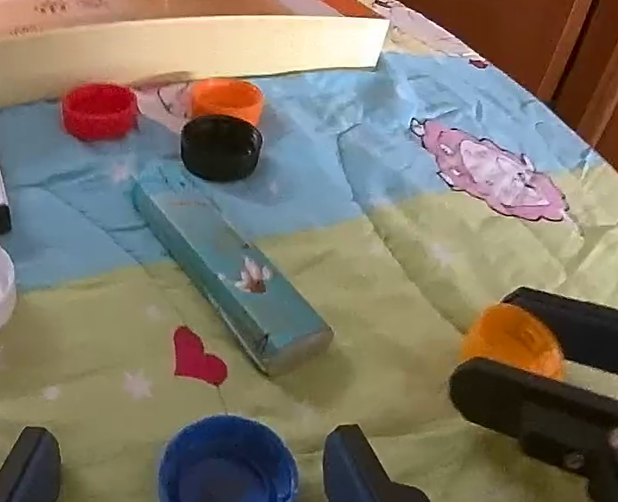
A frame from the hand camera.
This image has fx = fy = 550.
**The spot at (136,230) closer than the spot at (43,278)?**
No.

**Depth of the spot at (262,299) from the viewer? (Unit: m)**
Roughly 0.149 m.

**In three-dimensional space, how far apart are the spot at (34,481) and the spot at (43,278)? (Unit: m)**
Roughly 0.075 m.

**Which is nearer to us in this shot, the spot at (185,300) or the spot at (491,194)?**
The spot at (185,300).

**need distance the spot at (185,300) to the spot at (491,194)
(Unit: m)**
Roughly 0.155 m.

